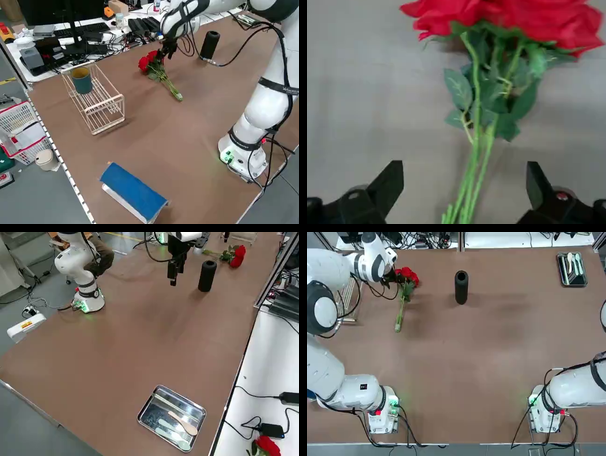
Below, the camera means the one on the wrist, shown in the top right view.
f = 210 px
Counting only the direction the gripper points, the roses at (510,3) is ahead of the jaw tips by 0.04 meters.
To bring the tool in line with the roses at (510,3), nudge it right.
